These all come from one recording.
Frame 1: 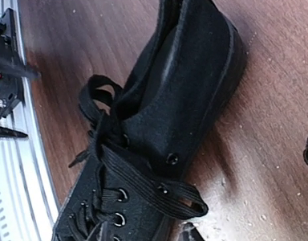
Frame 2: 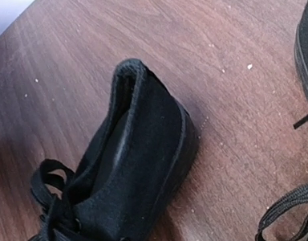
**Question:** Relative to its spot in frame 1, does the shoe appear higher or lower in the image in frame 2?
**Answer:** Lower

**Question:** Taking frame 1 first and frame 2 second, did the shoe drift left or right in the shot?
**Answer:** Left

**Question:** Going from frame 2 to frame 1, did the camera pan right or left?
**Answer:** Left

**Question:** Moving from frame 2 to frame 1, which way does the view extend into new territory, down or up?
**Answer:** Down

